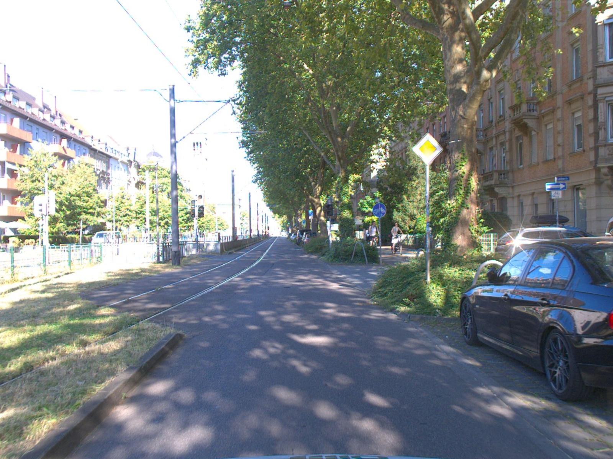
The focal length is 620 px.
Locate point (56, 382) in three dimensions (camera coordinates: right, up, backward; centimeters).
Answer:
(-259, -151, -640)

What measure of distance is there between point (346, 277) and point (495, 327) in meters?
14.9

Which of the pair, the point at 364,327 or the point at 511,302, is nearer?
the point at 511,302

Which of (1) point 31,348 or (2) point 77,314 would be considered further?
(2) point 77,314

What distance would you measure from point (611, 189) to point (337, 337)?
25070 mm

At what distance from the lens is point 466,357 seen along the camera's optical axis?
25.1 ft

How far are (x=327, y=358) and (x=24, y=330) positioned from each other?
542 centimetres

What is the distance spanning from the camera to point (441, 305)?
35.5 ft

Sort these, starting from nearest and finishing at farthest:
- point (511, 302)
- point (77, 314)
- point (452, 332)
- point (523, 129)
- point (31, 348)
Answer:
point (511, 302) → point (31, 348) → point (452, 332) → point (77, 314) → point (523, 129)

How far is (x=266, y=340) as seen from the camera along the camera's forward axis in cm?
886

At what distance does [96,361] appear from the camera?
742 cm

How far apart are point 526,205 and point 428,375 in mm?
35016

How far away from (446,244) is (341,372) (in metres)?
6.64

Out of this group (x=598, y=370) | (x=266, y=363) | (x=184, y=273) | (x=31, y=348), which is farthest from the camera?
(x=184, y=273)

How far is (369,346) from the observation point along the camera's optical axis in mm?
8556

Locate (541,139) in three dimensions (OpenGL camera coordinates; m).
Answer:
(14.02, 5.11, -36.82)

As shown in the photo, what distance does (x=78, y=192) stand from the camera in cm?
5842

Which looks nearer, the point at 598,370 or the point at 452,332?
the point at 598,370

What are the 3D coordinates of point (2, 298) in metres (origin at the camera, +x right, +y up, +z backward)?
(-7.50, -1.62, -15.24)

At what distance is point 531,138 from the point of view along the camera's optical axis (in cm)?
3871

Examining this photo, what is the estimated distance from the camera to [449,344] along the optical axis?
28.1ft

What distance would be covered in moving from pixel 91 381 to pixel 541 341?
4484mm

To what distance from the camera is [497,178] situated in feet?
136
